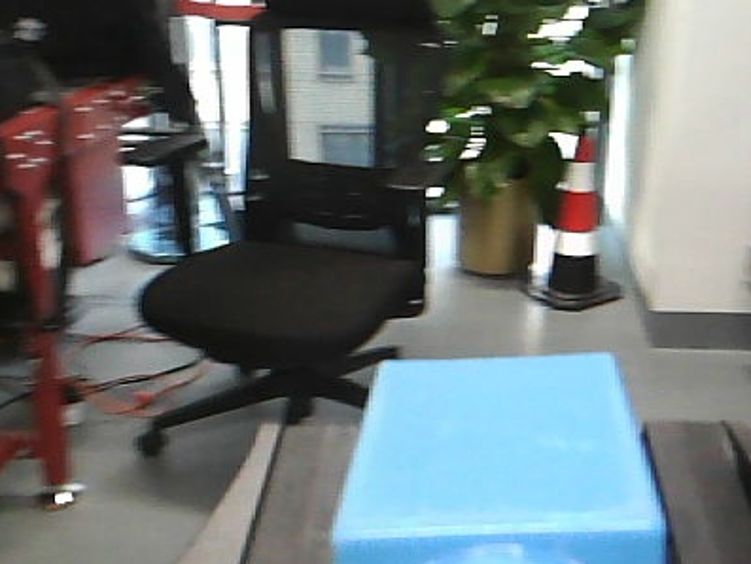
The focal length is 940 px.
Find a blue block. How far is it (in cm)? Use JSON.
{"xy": [500, 528], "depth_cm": 8.3}
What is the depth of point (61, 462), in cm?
180.3
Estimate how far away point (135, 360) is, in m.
2.34
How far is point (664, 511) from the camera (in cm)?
9.2
